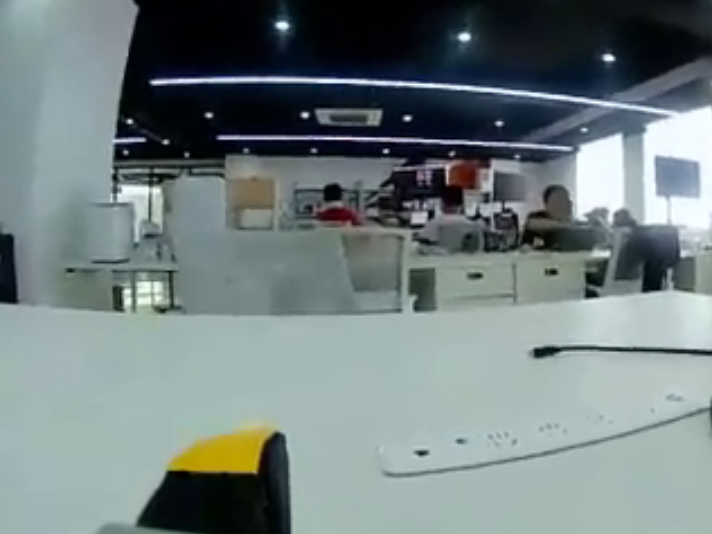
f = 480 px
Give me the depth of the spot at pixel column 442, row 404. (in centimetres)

It's 43.9cm away.

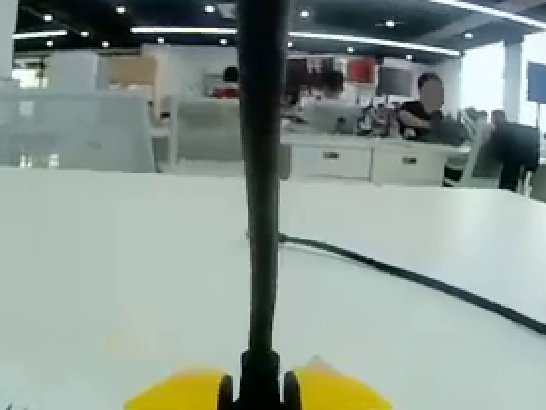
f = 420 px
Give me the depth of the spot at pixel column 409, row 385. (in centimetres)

It's 17.3cm away.

